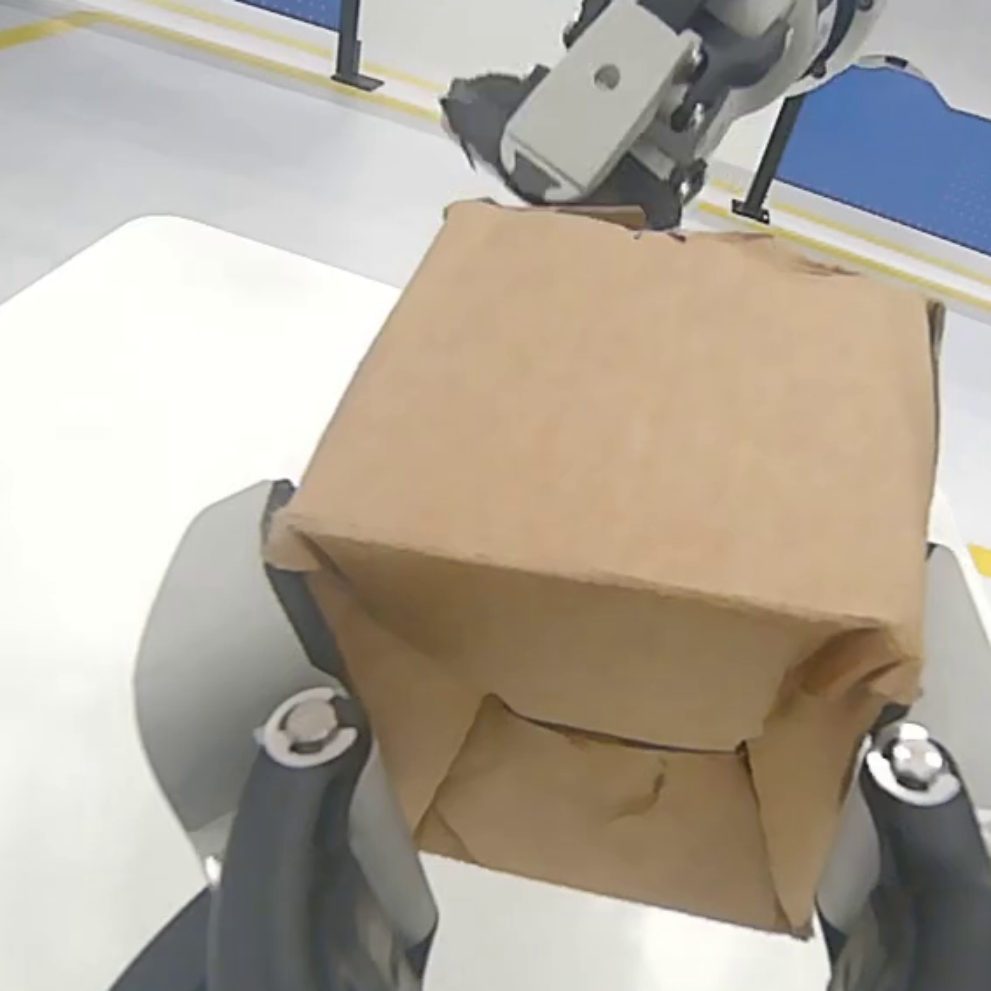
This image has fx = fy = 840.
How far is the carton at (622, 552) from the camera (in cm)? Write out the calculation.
Actual size ≈ 7.1 cm
Edge pixels: (301, 481), (922, 619)
Apparent size = √((922 - 301)² + (619 - 481)²) = 636 px
Distance from the camera = focal length × actual size / apparent size = 840 × 7.1 / 636 = 9.4 cm
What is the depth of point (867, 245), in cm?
306.2
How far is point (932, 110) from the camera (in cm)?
275.4
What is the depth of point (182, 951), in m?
0.083
